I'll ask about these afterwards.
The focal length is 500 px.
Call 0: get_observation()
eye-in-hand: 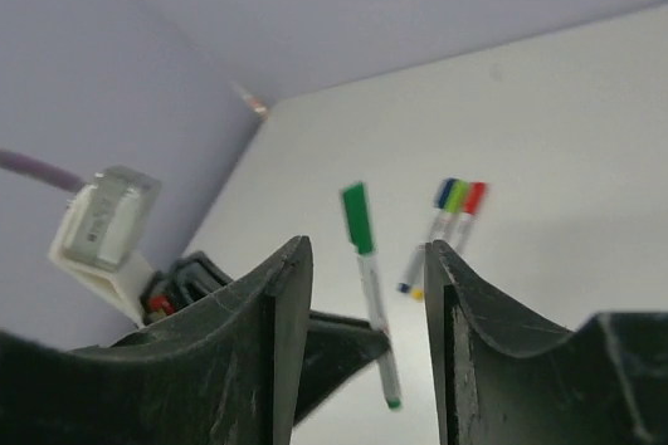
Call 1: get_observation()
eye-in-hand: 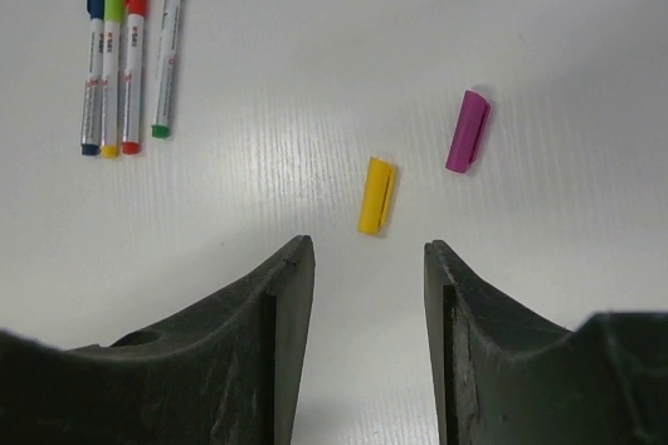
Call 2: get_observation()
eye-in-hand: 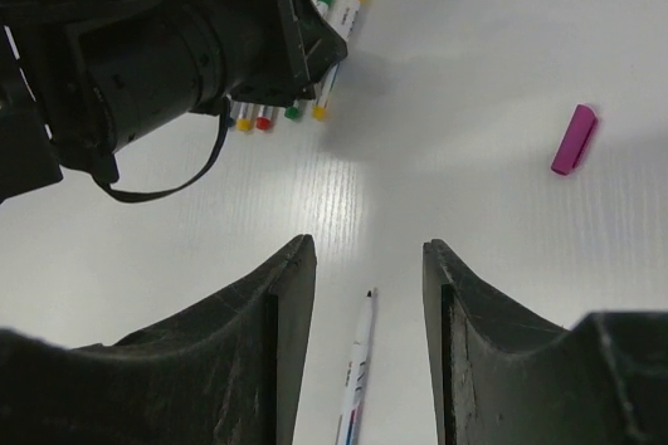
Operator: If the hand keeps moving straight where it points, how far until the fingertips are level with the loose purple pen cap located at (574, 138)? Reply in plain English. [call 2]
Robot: Around 12.4 centimeters to go.
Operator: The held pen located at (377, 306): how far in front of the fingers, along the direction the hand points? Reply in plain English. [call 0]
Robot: The held pen located at (377, 306) is 5.1 centimeters ahead.
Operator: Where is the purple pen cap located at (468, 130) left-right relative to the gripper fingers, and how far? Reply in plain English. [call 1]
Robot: About 4.4 centimeters right, I think.
